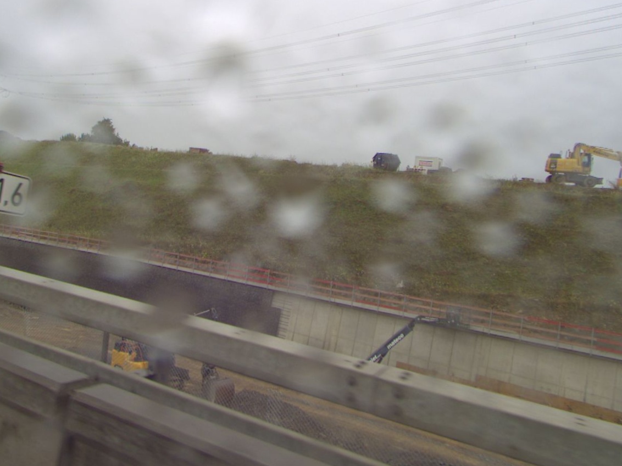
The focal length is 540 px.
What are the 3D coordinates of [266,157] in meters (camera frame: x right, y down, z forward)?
(-5.91, -9.54, 70.94)

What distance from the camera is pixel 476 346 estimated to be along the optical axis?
3601 centimetres

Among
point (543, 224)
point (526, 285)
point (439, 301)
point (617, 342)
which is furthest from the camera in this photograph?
point (543, 224)

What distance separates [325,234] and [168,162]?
37.1 metres

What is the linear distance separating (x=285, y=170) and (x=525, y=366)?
38.3 meters

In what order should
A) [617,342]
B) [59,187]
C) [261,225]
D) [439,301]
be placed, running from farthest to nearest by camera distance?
[261,225] → [439,301] → [617,342] → [59,187]

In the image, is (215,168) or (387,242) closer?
(387,242)

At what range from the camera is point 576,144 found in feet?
179

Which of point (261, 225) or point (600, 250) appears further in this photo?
point (261, 225)

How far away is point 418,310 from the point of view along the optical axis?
3737 cm

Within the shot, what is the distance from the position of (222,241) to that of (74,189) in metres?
48.9

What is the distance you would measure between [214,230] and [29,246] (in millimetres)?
51388

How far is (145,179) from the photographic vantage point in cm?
6868

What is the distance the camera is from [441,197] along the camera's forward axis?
5122cm

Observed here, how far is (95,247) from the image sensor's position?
11.0 feet

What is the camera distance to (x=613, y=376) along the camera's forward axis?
32.9 metres

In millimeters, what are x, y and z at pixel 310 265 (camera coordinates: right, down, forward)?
(-122, 2617, 45925)

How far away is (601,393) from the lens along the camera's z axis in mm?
33018

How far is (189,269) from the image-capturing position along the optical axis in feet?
152

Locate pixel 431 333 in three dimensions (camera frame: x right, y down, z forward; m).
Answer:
(7.76, 6.38, 37.33)

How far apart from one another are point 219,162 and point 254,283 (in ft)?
109

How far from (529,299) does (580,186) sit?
18.3 metres

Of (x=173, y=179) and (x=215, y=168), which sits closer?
(x=173, y=179)
